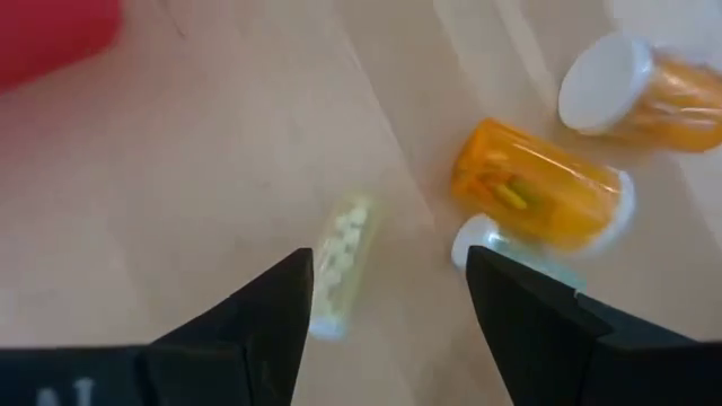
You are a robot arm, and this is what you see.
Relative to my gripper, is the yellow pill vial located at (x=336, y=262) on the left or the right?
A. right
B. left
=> B
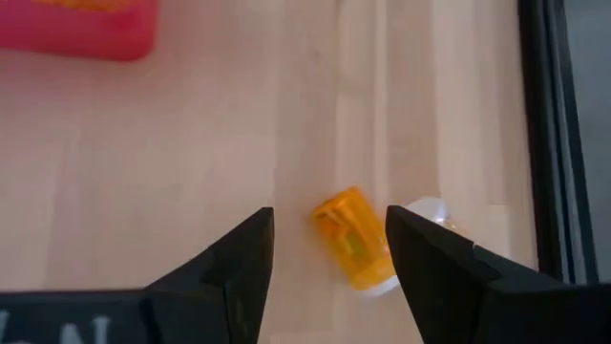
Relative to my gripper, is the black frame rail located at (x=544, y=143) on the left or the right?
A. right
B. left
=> A
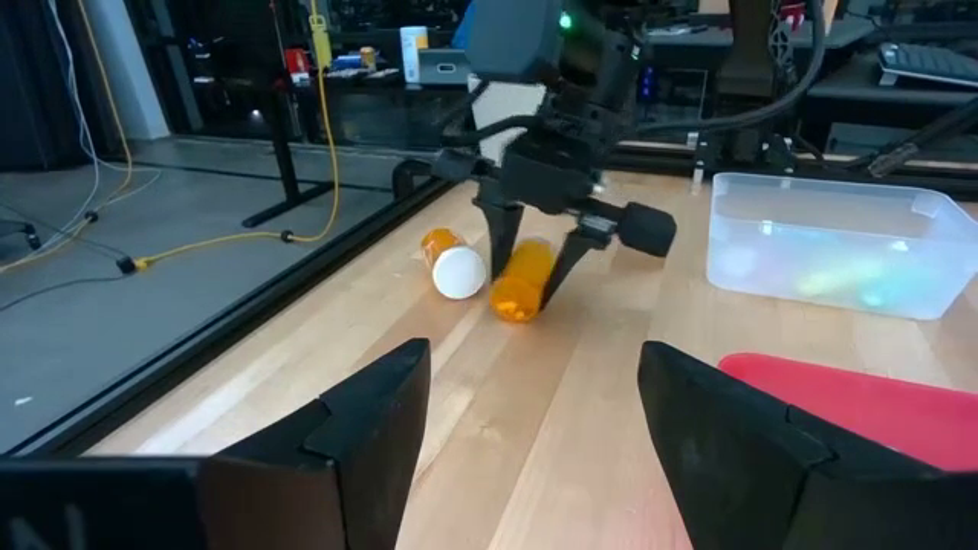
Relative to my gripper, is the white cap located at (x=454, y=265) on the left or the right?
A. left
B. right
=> A
